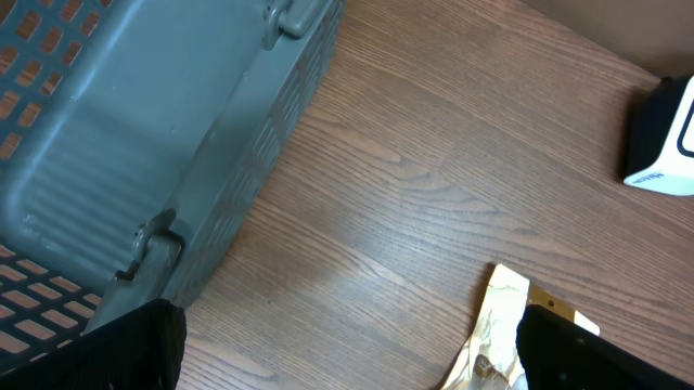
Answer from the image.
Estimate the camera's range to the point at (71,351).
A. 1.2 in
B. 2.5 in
B
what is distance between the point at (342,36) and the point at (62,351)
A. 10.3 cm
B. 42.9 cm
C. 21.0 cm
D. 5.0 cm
B
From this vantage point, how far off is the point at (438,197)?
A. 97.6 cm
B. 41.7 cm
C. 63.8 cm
B
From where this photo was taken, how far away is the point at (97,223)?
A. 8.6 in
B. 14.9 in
B
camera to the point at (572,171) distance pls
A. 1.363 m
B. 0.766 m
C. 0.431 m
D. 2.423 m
C
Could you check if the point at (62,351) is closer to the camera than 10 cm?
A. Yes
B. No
A
